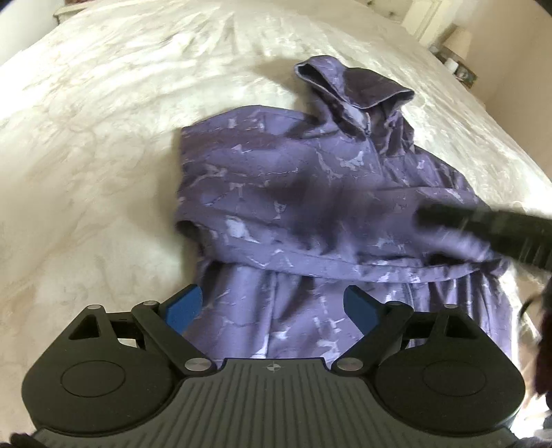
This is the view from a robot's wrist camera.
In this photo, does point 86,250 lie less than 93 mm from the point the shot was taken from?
no

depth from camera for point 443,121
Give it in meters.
0.466 m

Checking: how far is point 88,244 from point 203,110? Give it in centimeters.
20.1 cm

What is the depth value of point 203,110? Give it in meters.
0.277 m

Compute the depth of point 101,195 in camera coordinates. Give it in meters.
0.190 m

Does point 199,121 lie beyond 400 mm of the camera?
no

